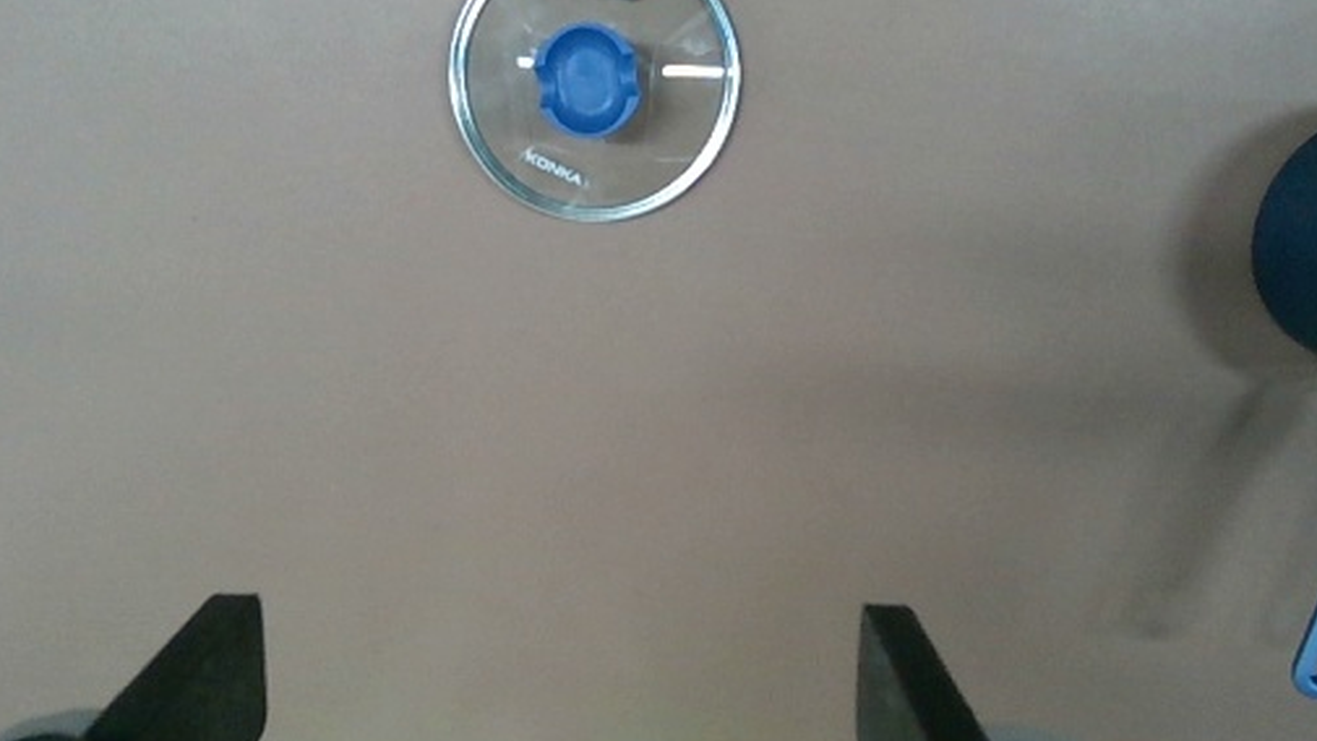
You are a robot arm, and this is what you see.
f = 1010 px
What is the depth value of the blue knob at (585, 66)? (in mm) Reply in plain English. The camera is separated from the blue knob at (585, 66) by 553 mm.
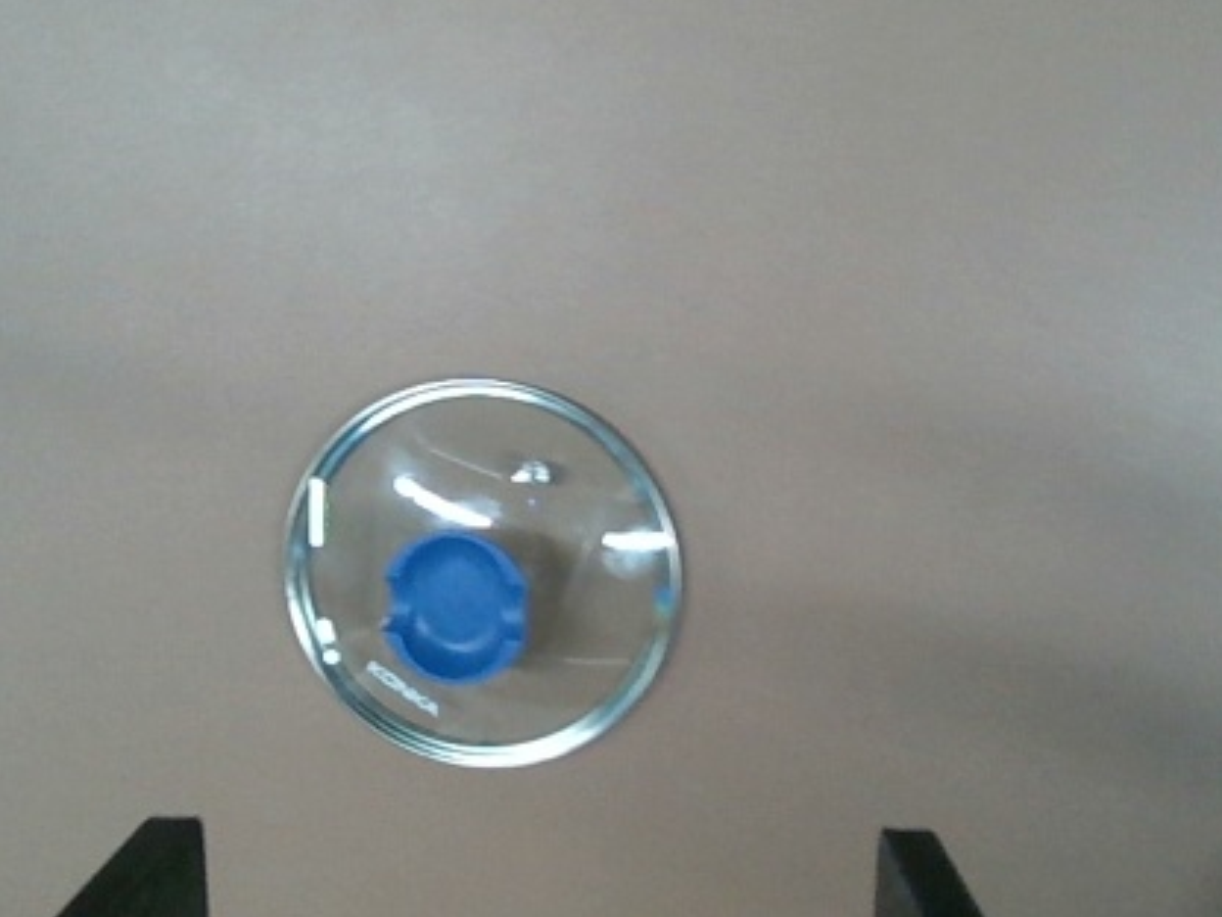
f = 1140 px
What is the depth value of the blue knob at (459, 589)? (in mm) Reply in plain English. The camera is separated from the blue knob at (459, 589) by 451 mm.
